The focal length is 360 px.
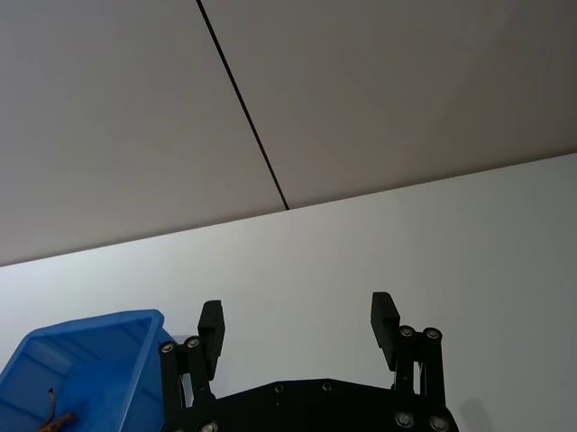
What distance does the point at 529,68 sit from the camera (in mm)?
365

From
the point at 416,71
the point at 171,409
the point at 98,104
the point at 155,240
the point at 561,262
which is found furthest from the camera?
the point at 155,240

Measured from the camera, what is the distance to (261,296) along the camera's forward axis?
1.401 feet

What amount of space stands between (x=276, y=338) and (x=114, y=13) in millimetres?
383

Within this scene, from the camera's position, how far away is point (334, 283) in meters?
0.407

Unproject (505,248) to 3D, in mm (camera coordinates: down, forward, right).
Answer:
(33, 363, 226)

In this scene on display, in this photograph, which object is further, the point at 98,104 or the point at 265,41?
the point at 98,104

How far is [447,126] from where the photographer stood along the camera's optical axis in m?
0.417

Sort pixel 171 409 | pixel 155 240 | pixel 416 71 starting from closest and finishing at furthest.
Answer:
pixel 171 409 → pixel 416 71 → pixel 155 240

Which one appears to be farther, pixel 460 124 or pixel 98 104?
pixel 98 104

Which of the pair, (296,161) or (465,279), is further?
(296,161)

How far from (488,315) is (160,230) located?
0.480 meters

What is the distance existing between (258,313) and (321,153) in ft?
0.705

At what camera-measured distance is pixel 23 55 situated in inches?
16.06

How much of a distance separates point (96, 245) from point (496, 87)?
645 mm

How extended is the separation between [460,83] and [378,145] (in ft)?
0.364

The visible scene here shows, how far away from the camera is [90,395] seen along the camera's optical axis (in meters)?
0.394

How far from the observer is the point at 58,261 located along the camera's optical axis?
0.629 m

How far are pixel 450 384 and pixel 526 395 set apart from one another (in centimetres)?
5.3

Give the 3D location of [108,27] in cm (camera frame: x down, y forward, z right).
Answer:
(-20.4, 37.8, -19.1)

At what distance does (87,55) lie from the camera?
0.400 meters

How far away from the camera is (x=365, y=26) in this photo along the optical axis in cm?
35.4

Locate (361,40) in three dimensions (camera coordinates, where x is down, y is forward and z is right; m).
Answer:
(-0.182, 0.363, 0.078)
